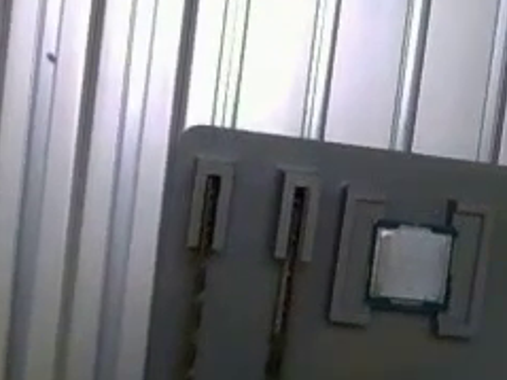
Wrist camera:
Operator: A hand reaching in from which edge of the photo is more likely to knock the square silver processor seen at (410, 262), left or right?
Robot: Right
Operator: Bucketing x into two bins where bin 0 is the right half, which does the square silver processor fall in, column 0 or column 1?
Robot: Column 0
